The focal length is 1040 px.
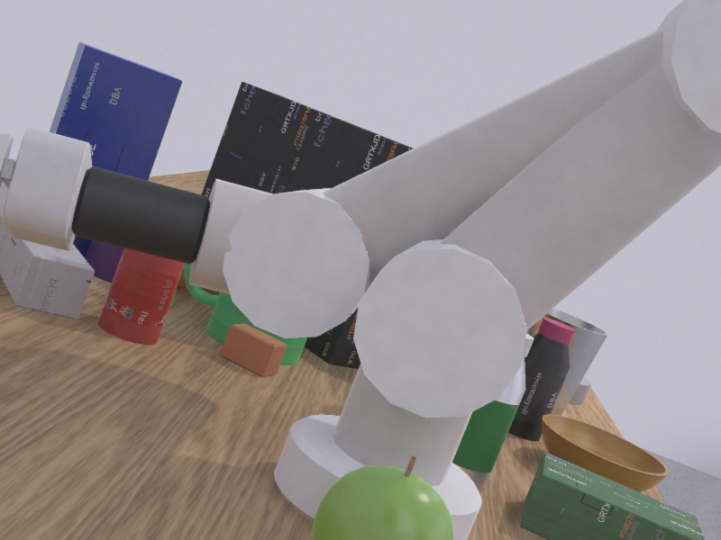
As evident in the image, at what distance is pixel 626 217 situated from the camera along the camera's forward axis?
538mm

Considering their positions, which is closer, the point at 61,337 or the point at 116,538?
the point at 116,538

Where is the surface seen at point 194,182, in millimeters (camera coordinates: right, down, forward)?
(-292, -154, 1821)

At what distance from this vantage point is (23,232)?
615 millimetres

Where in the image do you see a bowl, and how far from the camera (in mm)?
(603,448), 894 mm

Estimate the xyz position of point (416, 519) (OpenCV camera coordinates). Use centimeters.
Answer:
(2.5, 11.2, 46.3)

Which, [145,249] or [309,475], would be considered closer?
[309,475]

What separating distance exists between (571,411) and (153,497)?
0.67 metres

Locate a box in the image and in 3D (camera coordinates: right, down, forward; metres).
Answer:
[44,275], at (-0.223, 0.004, 0.734)

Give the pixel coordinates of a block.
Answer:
(253, 350)

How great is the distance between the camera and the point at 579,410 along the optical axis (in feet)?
3.66

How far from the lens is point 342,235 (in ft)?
2.02

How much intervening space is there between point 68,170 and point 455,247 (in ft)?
0.74

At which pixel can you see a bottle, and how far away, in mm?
(140, 297), 744 mm

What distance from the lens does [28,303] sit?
0.73 metres

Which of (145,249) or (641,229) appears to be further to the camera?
(145,249)

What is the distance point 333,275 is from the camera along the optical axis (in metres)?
0.62

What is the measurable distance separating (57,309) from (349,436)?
0.28 m

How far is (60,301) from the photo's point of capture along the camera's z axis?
2.444 feet

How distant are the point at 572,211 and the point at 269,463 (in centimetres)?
23.3

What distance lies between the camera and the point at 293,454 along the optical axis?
0.57 m
